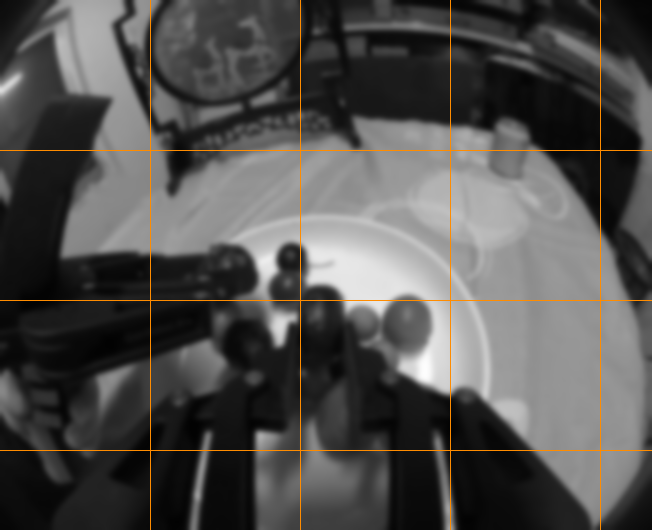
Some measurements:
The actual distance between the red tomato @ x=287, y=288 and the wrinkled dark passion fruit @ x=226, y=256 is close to 5.4 centimeters.
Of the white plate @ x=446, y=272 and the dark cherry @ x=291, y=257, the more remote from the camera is the dark cherry.
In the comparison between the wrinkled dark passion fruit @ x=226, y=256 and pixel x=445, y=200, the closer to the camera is the wrinkled dark passion fruit @ x=226, y=256.
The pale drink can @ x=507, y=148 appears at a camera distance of 27.7 centimeters.
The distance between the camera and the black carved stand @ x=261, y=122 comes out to 42.8 centimeters.
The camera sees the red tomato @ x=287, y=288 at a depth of 19.2 centimeters.
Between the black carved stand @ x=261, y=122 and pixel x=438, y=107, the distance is 81.3 centimeters.
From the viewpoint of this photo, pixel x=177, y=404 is 6.1 centimeters away.
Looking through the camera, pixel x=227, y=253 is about 16.3 centimeters away.
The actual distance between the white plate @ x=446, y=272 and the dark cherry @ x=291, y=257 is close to 12.7 centimeters.
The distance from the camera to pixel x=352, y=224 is 22.8 centimeters.
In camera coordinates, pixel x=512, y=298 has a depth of 18.1 centimeters.
